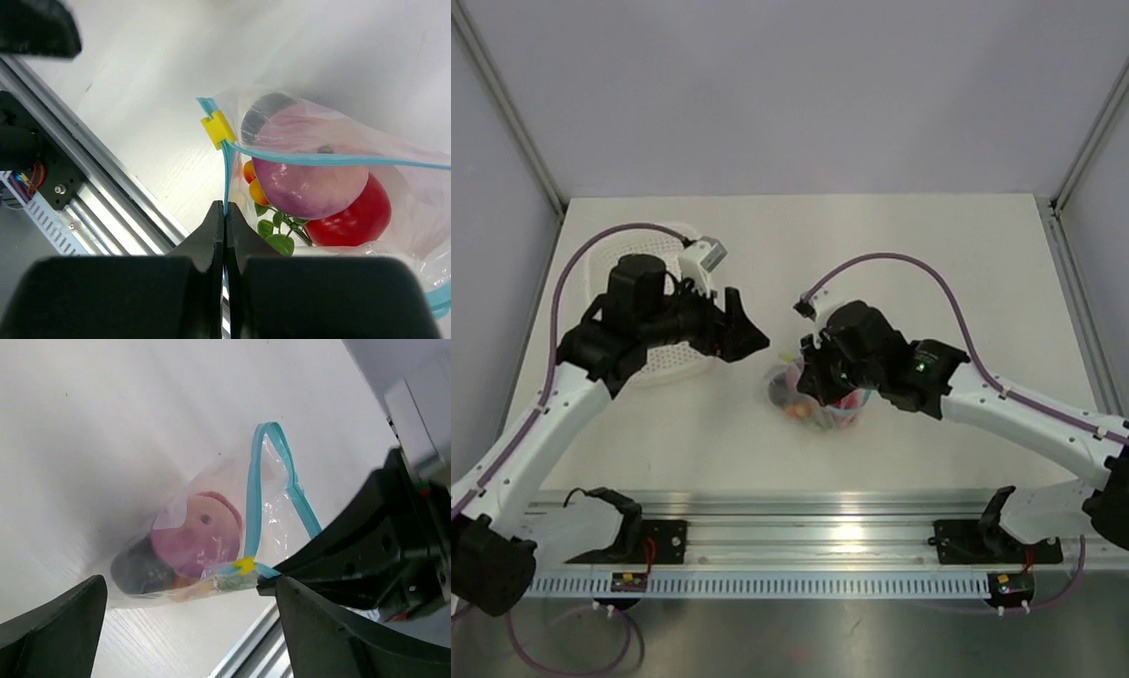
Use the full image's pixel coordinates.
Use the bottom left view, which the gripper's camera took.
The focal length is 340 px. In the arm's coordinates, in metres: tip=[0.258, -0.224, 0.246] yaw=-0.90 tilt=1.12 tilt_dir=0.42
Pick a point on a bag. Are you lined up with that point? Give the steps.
Bag: at (196, 546)
Spot straight below the gripper: (90, 596)
Error right in the image ≈ 0.056 m
Error up in the image ≈ 0.038 m
Image right, in the arm's axes = (cos(yaw), sin(yaw)) = (cos(-0.90), sin(-0.90)) = (0.622, -0.783)
Image up, in the arm's axes = (-sin(yaw), cos(yaw)) = (0.783, 0.622)
Move = error right · image right + error up · image up = 0.056 · (0.622, -0.783) + 0.038 · (0.783, 0.622) = (0.065, -0.020) m
New position = tip + move = (0.258, -0.224) + (0.065, -0.020) = (0.323, -0.244) m
Length of the move = √(0.065² + (-0.020)²) = 0.068 m
Lined up (within 0.02 m)? 0.068 ≥ 0.02, so no
